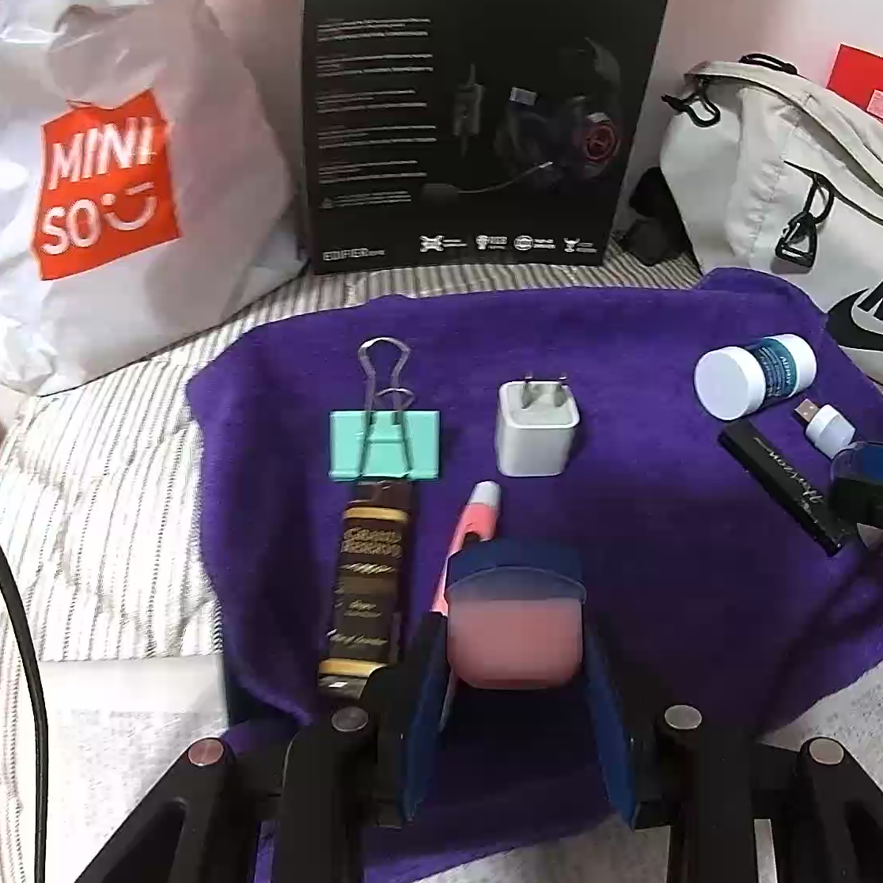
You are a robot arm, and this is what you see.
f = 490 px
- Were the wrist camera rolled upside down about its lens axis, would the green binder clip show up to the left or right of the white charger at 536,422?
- right
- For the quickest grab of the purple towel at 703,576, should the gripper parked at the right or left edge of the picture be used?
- right
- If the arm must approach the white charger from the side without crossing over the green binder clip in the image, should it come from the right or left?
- right
